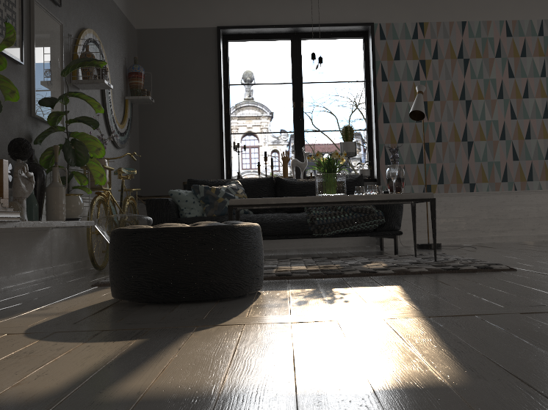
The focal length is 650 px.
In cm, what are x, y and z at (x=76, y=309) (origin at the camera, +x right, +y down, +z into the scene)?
(-83, 44, 281)

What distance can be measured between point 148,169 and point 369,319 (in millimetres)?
5646

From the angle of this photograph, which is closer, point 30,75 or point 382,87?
point 30,75

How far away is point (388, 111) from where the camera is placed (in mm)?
7489

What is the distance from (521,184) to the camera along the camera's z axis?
745 cm

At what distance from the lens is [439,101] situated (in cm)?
748

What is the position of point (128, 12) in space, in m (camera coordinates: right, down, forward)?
(-1.61, -2.15, 7.24)

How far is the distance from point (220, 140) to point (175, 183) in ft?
2.34

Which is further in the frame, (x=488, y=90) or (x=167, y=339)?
(x=488, y=90)

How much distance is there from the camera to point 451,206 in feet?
24.4

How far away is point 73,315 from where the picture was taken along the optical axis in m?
2.64

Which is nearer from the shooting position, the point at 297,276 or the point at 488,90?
the point at 297,276

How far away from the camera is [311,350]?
174 cm

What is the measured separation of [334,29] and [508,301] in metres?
5.67

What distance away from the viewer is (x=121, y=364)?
65.9 inches

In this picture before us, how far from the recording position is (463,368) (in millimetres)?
1467

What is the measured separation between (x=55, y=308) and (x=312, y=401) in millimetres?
1952

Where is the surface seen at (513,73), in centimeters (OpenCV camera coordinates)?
(282, -155, 748)

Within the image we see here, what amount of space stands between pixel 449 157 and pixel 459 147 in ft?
0.53

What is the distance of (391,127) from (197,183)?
248cm

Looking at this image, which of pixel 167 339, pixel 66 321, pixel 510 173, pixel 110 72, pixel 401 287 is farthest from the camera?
pixel 510 173

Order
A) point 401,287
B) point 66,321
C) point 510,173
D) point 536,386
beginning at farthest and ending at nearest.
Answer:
1. point 510,173
2. point 401,287
3. point 66,321
4. point 536,386

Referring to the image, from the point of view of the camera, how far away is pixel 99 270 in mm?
5156
